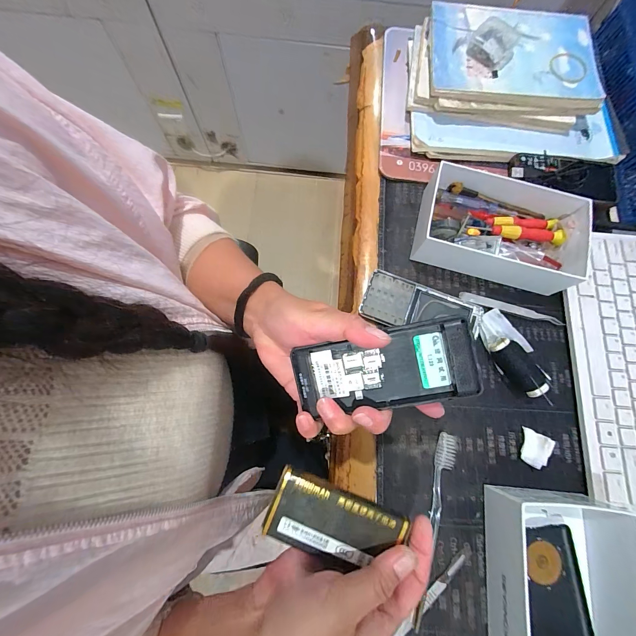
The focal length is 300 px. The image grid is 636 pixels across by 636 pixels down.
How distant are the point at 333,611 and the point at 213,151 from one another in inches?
53.48

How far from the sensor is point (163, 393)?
219 mm

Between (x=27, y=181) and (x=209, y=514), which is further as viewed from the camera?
(x=209, y=514)

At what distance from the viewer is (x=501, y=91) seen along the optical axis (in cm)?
35.3

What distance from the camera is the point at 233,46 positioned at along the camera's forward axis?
0.820 m

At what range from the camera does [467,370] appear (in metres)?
0.207

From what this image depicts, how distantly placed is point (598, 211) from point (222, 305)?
46.0cm

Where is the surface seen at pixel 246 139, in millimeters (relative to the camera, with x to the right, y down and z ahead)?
(-264, -662, 1116)

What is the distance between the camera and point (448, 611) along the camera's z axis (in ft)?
0.897

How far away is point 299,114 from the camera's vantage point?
1.006m

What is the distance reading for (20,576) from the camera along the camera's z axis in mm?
144

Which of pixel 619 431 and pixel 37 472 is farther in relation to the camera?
pixel 619 431

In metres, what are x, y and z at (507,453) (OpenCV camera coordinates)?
(0.193, 0.138, 0.307)

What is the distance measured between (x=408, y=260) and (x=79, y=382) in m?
0.320

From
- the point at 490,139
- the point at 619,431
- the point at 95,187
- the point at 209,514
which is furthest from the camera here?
the point at 490,139

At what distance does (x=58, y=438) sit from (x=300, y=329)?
154 mm

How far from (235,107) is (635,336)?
1.168 metres

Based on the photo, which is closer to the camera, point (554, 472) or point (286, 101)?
point (554, 472)

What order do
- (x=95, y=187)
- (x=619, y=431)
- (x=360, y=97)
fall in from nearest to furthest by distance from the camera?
(x=95, y=187) < (x=619, y=431) < (x=360, y=97)

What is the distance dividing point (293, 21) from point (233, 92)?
29.1 centimetres

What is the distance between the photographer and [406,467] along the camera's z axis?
0.301 metres

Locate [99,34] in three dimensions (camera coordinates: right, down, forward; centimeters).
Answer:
(-58.4, -75.7, 80.6)

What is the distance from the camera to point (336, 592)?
0.629 ft
